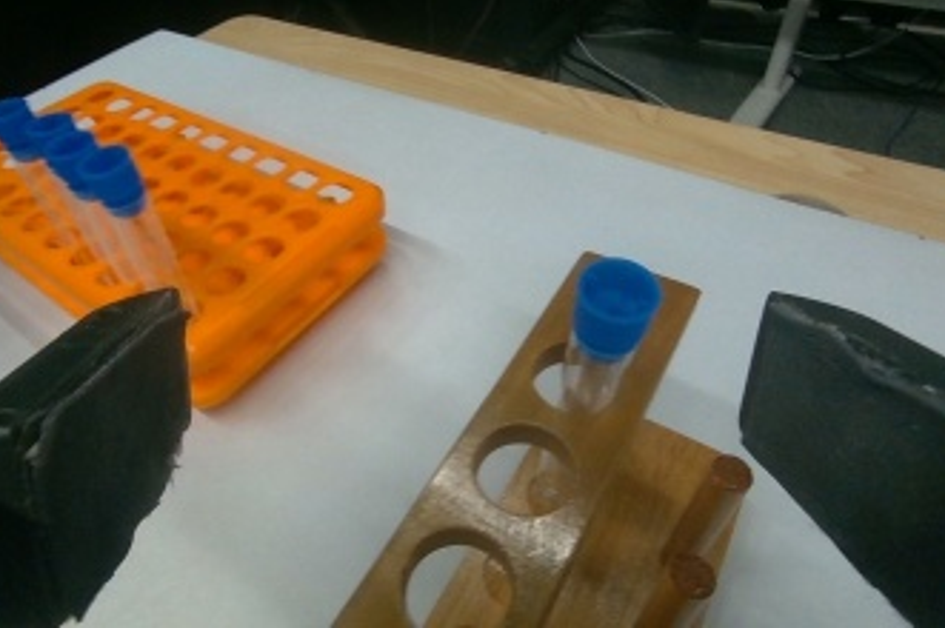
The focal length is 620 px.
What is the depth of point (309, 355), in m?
0.281
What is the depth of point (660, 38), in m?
1.779
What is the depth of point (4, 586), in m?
0.061
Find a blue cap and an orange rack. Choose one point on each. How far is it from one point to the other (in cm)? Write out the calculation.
Blue cap: pixel (618, 295), depth ≈ 12.3 cm
Orange rack: pixel (269, 218), depth ≈ 27.8 cm
Gap in the image plane ≈ 10.7 cm
Depth gap = 27.8 - 12.3 = 15.5 cm
Total distance = √(gap in the image plane² + depth gap²) = √(10.7² + 15.5²) = 18.8 cm
